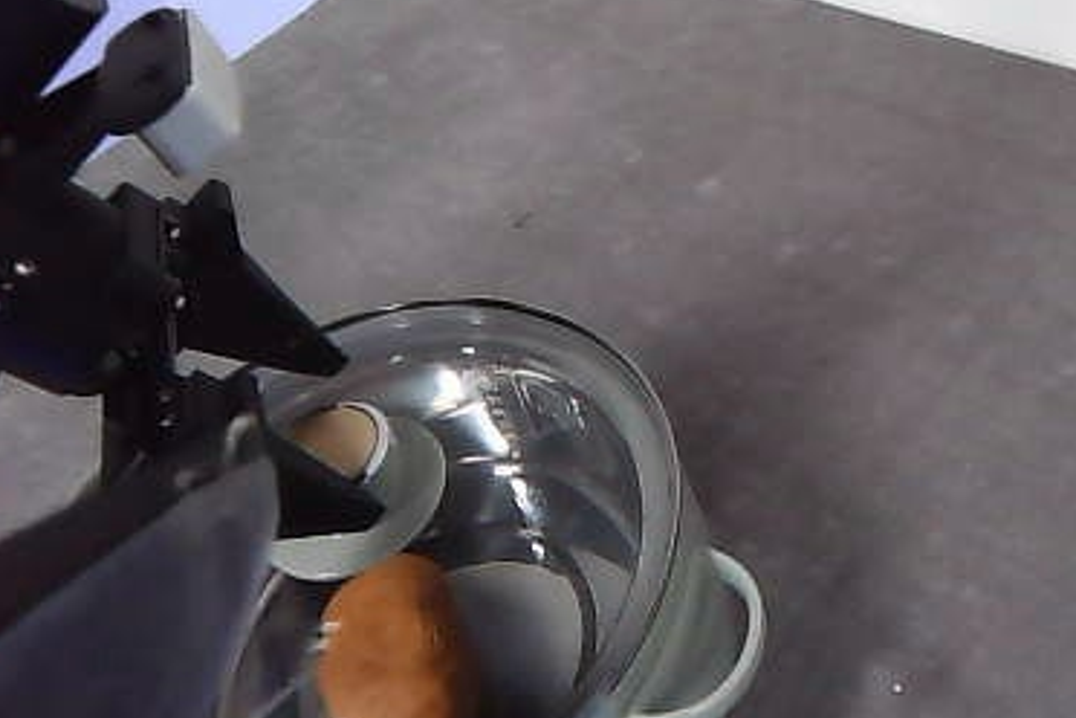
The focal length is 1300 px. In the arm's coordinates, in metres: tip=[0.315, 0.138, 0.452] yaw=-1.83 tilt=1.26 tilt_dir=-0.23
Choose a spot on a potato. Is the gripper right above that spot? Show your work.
Potato: pixel (397, 664)
Where the gripper would land: below the image
Gap right in the image ≈ -0.136 m
Gap up in the image ≈ 0.151 m
Image right, in the arm's axes = (cos(yaw), sin(yaw)) = (cos(-1.83), sin(-1.83)) = (-0.256, -0.967)
Image up, in the arm's axes = (-sin(yaw), cos(yaw)) = (0.967, -0.256)
Move = gap right × image right + gap up × image up = -0.136 × (-0.256, -0.967) + 0.151 × (0.967, -0.256) = (0.181, 0.093) m
Goal = tip + move = (0.315, 0.138) + (0.181, 0.093) = (0.496, 0.231) m
Distance to move = √(0.181² + 0.093²) = 0.203 m
Lined up (within 0.02 m)? 0.203 ≥ 0.02, so no
